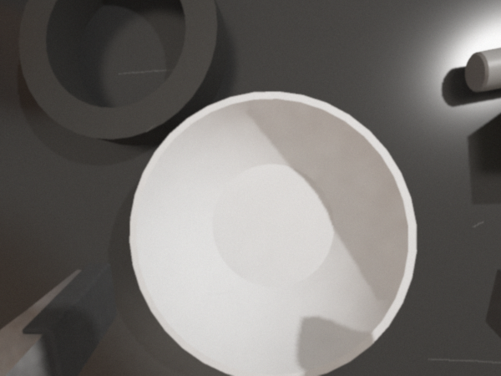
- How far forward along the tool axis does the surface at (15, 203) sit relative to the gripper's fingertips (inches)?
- 4.0 in.
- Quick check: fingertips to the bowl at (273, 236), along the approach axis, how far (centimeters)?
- 7.7 cm.
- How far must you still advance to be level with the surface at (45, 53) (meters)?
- 0.100 m.
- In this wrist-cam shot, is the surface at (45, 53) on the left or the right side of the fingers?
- Left.
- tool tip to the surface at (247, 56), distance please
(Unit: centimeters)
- 13.4 cm.
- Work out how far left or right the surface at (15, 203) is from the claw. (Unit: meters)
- Left: 0.159 m.
